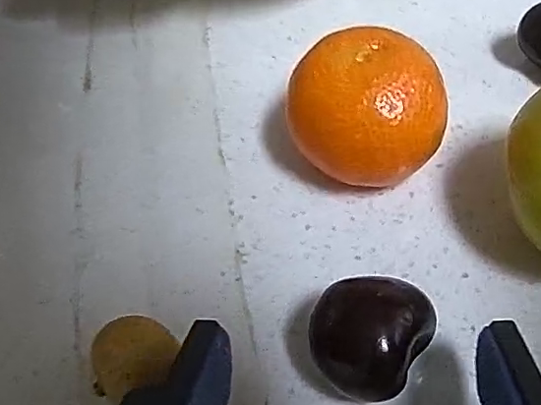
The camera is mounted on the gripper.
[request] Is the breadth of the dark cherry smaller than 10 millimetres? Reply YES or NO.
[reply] NO
